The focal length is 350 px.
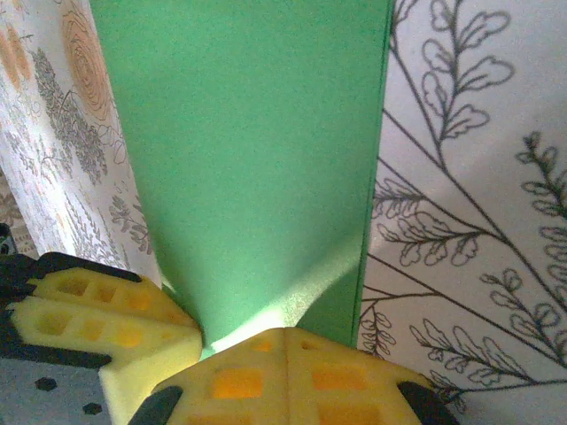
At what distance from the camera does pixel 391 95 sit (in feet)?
0.162

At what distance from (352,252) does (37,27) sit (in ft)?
0.578

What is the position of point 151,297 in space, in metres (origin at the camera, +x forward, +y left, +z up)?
(0.142, 0.055, -0.035)

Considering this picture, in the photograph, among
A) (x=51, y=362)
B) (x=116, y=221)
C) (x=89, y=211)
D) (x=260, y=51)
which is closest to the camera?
(x=260, y=51)

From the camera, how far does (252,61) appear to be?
6.7 centimetres

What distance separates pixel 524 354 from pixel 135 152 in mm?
122

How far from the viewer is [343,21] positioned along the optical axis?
50mm

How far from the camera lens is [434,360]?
6.1cm

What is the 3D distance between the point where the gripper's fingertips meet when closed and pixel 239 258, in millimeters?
27

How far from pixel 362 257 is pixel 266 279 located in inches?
1.35

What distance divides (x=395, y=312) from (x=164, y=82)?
0.263ft

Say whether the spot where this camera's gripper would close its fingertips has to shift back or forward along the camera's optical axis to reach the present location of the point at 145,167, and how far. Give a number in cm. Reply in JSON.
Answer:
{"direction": "forward", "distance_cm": 2.8}

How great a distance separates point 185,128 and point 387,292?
6.6cm

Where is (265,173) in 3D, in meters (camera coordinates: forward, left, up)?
(0.076, 0.005, 0.008)

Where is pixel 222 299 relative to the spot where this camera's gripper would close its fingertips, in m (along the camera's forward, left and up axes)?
(0.021, 0.022, 0.007)

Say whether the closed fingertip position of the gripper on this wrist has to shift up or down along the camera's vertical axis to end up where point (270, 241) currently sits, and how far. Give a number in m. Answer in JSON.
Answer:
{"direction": "up", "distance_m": 0.029}

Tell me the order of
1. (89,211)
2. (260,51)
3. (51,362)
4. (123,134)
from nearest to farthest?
(260,51)
(51,362)
(123,134)
(89,211)

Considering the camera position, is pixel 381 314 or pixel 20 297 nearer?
pixel 381 314

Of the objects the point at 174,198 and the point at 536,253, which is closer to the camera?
the point at 536,253

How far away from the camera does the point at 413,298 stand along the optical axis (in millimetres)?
60

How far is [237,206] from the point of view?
8.8 centimetres

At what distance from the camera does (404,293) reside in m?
0.061

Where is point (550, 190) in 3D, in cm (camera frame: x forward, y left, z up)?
(4.0, -3.1, 0.3)

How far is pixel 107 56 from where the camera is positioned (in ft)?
0.367

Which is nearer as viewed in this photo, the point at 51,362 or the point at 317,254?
the point at 317,254

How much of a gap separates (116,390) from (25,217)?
540 mm

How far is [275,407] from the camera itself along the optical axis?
56 mm
